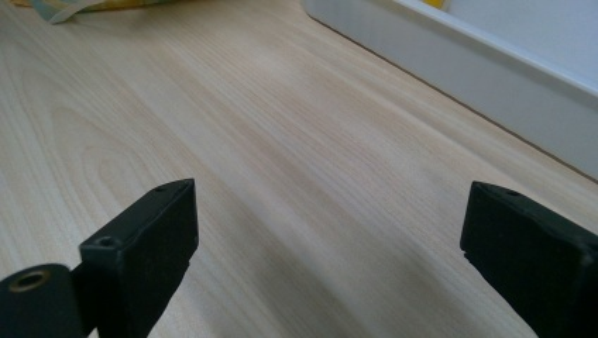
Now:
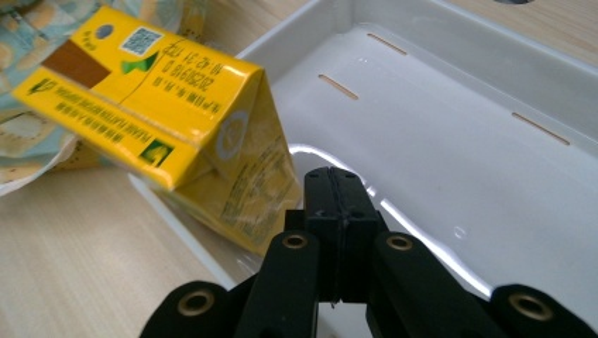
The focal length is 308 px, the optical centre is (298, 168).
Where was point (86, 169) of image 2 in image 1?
out of view
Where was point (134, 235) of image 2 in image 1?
[271, 45]
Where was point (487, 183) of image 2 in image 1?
out of view
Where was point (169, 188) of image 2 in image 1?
moved
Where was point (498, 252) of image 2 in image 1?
out of view
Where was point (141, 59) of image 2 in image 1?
out of view
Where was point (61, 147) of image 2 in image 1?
out of view
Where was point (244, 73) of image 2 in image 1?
out of view
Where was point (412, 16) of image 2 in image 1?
out of view
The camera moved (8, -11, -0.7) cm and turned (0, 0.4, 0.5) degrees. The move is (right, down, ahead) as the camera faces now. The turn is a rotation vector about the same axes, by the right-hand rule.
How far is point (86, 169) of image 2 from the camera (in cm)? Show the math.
In image 1: out of view, so can't triangulate
Depth ≈ 20.5 cm
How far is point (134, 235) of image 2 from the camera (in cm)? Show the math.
In image 1: (271, 45)
Lens distortion: small
Corrected for the turn = (271, 45) rotated by (0, -0.4, -0.5) degrees = (268, 45)
Parallax in y = 45 − 235 = -190 px
Pixels from centre = 45 − 168 = -123 px
Depth = (focal length × move down − pixels from centre × move ahead) ÷ parallax = (308 × (-11) − (-123) × (-0.7)) ÷ (-190) = (-3388 − 86.1) ÷ (-190) = -3474.1 ÷ (-190) = 18.3 cm
